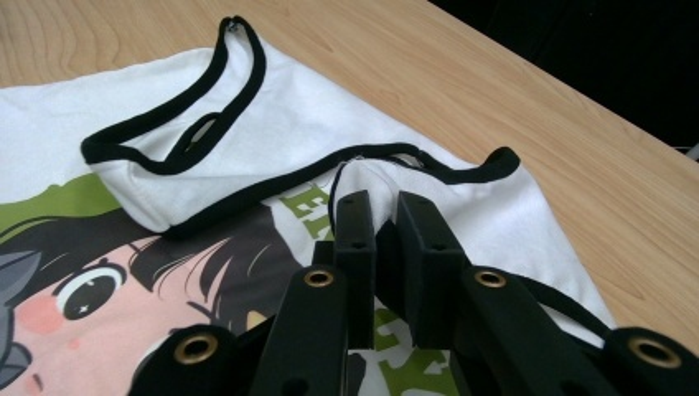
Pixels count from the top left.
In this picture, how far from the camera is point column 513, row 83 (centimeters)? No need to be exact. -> 33cm.
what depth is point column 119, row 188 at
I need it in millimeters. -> 148mm.
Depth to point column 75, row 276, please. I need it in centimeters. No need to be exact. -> 14cm.
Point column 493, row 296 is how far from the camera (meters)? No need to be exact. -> 0.06m.
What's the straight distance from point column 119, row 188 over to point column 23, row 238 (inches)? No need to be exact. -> 2in.
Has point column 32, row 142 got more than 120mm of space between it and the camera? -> Yes.
